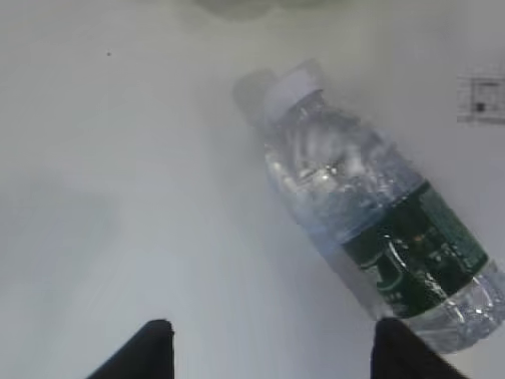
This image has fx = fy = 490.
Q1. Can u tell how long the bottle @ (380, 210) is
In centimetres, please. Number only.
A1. 20.3

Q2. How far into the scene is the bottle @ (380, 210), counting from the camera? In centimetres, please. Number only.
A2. 25.5

